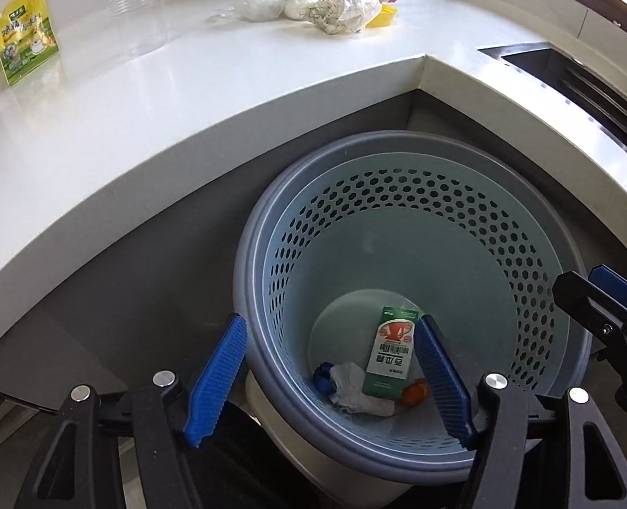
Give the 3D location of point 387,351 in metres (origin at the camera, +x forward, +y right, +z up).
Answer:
(0.376, 0.094, -0.127)

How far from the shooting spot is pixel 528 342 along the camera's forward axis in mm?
216

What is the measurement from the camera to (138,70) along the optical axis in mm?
199

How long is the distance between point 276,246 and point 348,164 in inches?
3.61

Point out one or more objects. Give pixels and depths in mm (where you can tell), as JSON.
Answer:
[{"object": "blue scrap", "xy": [323, 378], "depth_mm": 347}, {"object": "white table", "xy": [181, 106], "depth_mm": 157}, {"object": "blue perforated bin", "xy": [521, 256], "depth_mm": 245}, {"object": "yellow lid", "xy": [383, 16]}, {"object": "clear plastic bag", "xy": [261, 6]}, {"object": "green-yellow pouch", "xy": [26, 36]}]

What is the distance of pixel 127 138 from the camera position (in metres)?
0.142

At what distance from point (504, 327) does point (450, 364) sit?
25.3cm

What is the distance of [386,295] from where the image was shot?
42.8 centimetres

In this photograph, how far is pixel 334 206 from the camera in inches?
10.99

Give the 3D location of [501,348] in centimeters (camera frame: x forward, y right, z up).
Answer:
(26.2, 19.1, -10.0)

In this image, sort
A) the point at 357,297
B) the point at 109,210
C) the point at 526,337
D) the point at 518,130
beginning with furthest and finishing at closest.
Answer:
the point at 357,297
the point at 526,337
the point at 518,130
the point at 109,210

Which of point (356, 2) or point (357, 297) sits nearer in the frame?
point (356, 2)

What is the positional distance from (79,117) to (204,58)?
111mm

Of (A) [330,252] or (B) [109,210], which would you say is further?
(A) [330,252]

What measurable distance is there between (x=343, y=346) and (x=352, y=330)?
0.027 metres

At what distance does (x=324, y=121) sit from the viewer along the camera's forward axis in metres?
0.202

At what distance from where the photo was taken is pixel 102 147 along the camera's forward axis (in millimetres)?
139

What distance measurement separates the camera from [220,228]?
0.706 feet
